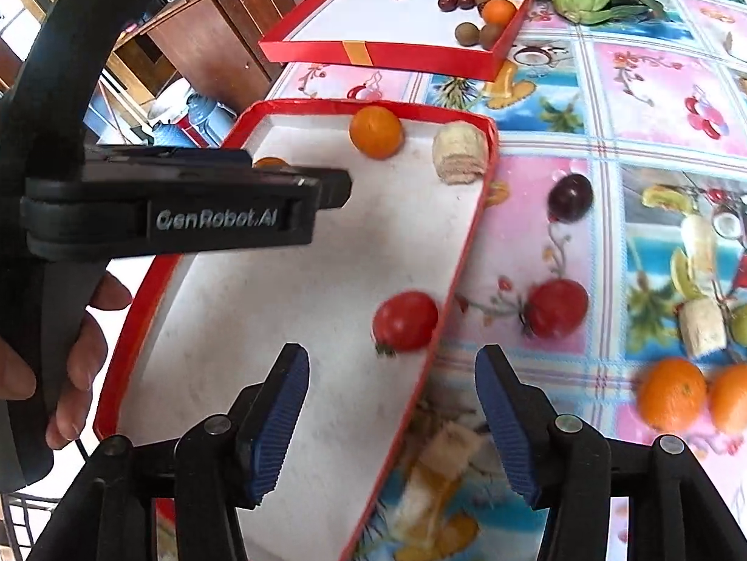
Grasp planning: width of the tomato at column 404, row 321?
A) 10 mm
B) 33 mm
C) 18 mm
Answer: B)
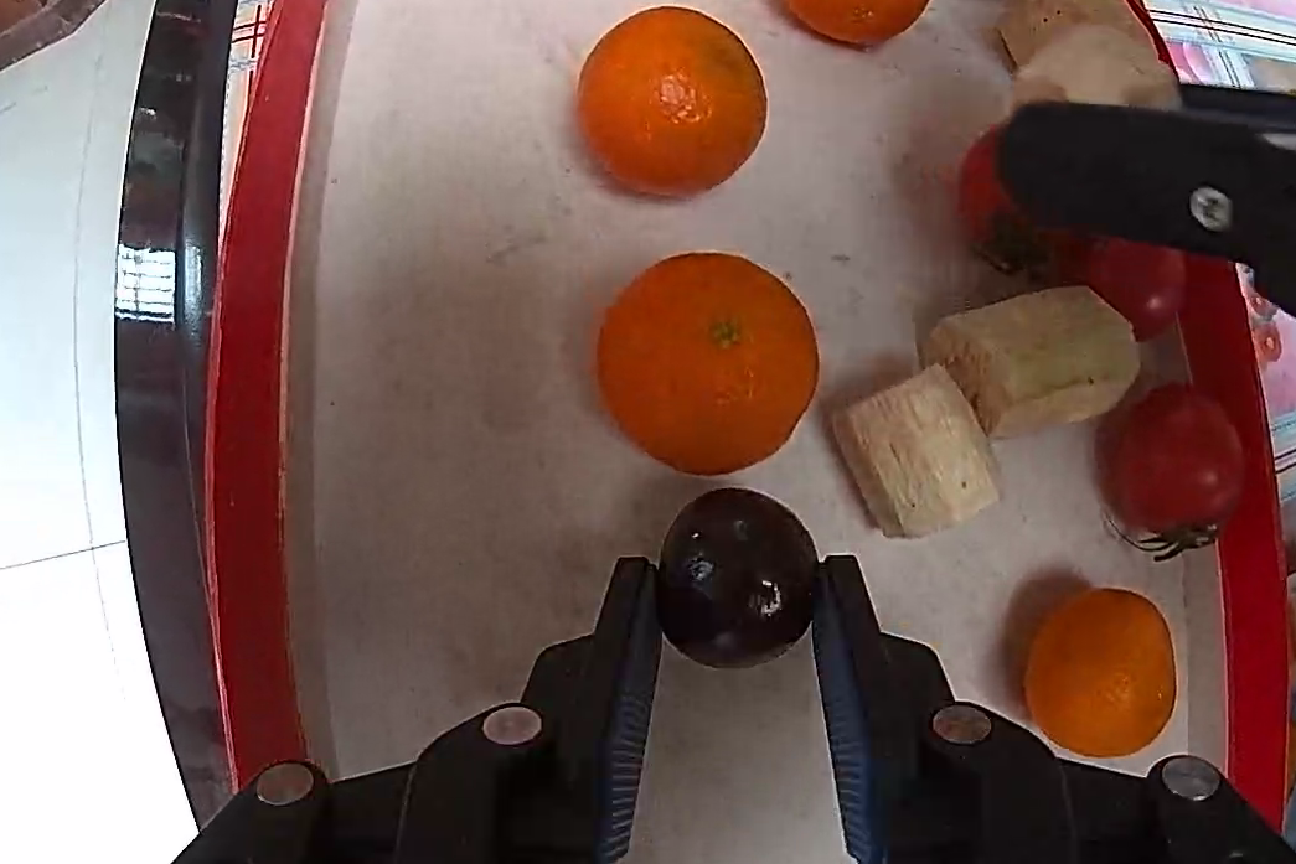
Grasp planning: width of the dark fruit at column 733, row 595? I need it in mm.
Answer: 24 mm
